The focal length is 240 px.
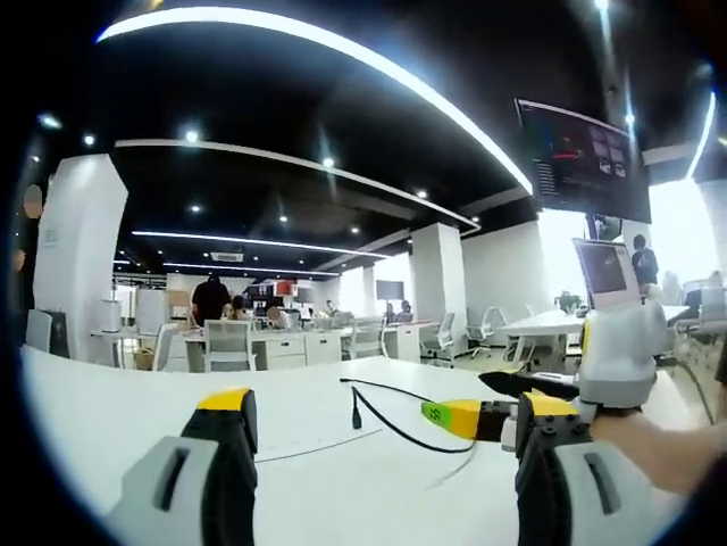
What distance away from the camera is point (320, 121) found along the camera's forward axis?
2190 millimetres

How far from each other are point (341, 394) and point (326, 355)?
1.890 metres

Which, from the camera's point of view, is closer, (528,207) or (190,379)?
(190,379)

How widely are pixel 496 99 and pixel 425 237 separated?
3.200m

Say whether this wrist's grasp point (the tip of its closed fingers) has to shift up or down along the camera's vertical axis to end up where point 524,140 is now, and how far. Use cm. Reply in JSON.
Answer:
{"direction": "up", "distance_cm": 45.9}

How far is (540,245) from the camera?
425.9 cm

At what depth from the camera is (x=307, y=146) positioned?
8.467 feet

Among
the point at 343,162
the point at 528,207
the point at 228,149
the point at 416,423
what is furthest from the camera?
the point at 528,207

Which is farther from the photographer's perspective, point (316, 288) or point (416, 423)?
point (316, 288)

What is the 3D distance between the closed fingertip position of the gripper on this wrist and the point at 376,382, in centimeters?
65.4

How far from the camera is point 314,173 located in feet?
10.369

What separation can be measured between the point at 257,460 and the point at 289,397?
0.324m

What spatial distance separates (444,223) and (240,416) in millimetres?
5300

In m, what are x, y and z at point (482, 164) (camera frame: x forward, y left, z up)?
(3.137, -1.542, 1.761)

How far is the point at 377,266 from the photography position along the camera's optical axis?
6.989 m

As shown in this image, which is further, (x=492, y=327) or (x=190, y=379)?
(x=492, y=327)

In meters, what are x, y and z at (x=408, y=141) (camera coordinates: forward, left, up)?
(2.689, -0.345, 1.758)

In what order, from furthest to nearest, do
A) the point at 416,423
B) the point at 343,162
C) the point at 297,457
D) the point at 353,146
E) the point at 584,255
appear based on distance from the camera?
the point at 343,162 > the point at 353,146 > the point at 584,255 > the point at 416,423 > the point at 297,457

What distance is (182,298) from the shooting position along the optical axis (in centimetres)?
212.1

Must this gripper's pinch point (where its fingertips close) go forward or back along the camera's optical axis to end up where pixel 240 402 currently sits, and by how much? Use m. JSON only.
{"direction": "back", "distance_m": 0.041}

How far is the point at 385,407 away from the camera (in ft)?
1.654

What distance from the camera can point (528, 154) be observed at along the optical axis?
0.529m

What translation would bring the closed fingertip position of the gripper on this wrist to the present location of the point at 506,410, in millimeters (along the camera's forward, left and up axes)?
(16, -95, -46)

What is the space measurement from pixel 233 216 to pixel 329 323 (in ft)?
9.360

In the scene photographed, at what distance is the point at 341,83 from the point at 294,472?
8.549ft

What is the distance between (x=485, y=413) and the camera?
0.145 meters

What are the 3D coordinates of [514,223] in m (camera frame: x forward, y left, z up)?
(4.765, -3.019, 1.276)
